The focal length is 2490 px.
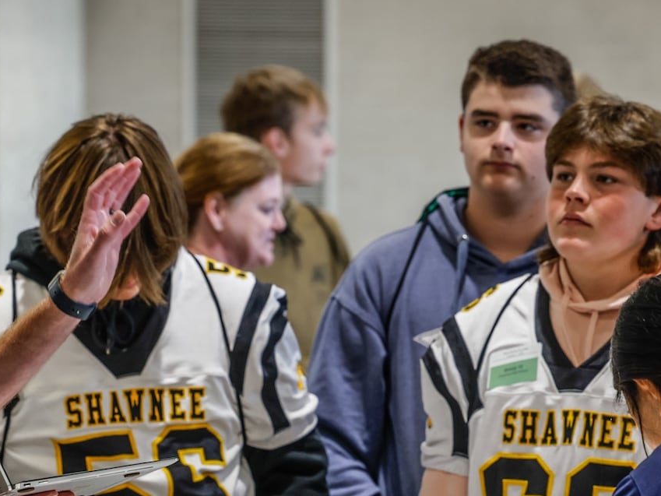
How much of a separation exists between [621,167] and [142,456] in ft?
3.02

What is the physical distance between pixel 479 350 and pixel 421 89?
505 inches

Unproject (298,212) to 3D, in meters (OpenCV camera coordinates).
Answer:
(-0.11, -0.13, 8.82)

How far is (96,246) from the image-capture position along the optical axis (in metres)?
3.42

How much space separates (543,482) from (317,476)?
0.55 metres

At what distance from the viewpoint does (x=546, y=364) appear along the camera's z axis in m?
4.04

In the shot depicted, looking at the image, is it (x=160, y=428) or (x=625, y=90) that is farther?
(x=625, y=90)

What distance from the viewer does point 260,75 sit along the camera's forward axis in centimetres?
903

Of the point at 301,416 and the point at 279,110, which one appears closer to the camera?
the point at 301,416

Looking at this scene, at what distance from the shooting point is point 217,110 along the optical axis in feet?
56.2

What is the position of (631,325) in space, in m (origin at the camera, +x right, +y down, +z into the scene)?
(0.39, 0.10, 3.26)

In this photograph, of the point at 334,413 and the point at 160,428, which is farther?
the point at 334,413

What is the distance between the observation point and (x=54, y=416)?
399cm

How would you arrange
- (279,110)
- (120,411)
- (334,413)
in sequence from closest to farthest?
(120,411), (334,413), (279,110)

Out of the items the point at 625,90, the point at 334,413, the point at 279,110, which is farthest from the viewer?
the point at 625,90

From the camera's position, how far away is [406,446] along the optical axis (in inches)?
186

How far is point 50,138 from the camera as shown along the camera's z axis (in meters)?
15.3

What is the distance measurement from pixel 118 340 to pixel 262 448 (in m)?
0.36

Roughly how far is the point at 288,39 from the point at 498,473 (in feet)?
43.6

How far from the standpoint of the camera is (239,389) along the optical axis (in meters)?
4.16

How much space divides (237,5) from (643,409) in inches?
551

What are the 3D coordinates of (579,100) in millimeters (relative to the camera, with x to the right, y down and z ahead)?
(440, -260, 4426)

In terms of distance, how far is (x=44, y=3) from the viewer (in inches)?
592
